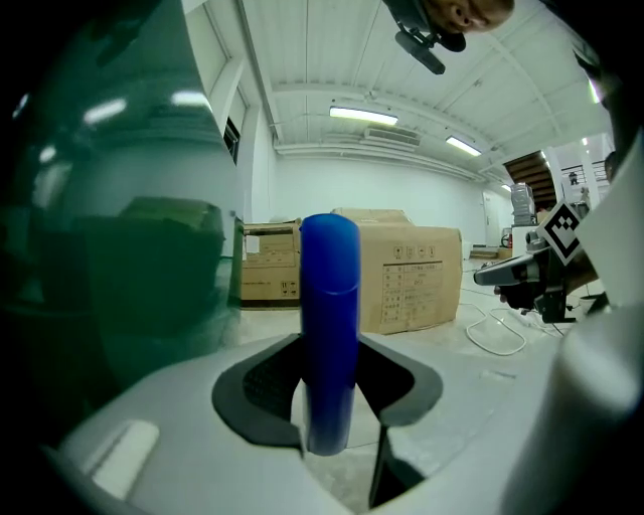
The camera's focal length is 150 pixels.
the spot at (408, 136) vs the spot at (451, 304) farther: the spot at (408, 136)
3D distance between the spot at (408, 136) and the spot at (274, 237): 11.3 feet
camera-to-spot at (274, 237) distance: 2.7 feet
